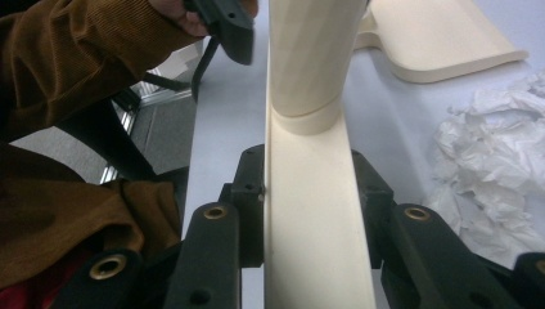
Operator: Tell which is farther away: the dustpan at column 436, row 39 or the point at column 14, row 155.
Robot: point at column 14, row 155
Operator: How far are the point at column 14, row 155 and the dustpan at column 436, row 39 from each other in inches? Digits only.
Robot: 19.6
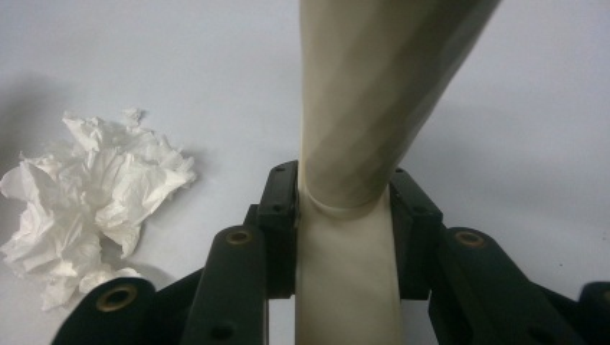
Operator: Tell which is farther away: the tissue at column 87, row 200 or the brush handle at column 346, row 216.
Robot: tissue
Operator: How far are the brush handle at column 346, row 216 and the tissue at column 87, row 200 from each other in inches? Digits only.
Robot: 6.7
